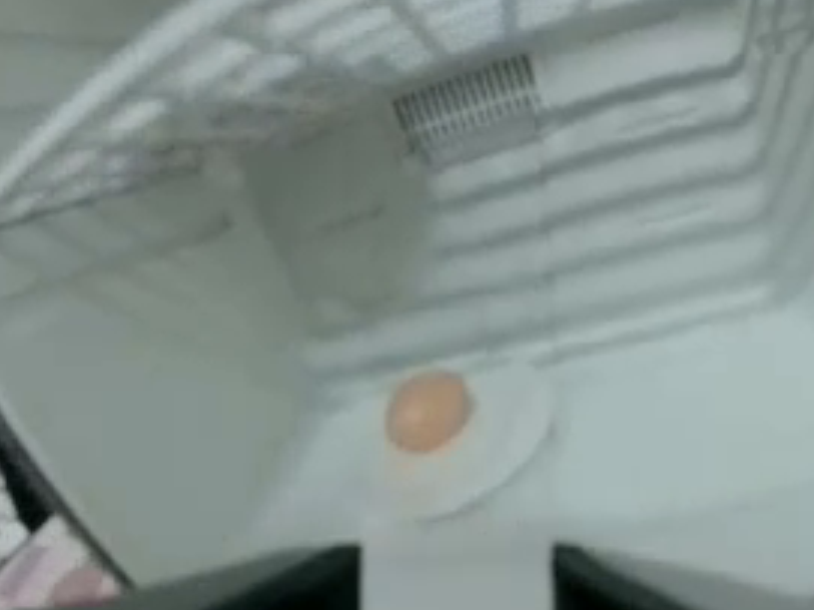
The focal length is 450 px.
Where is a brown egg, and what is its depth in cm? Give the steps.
Location: (428, 410)
Endpoints: (395, 443), (461, 378)
Span in pixels = √((461 − 395)² + (443 − 378)²) = 93 px
Actual span ≈ 5.6 cm
Depth = focal length × actual span / span in pixels = 450 × 5.6 / 93 = 27.1 cm
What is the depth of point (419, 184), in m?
0.280
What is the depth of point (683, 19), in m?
0.213
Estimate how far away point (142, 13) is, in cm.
21.0
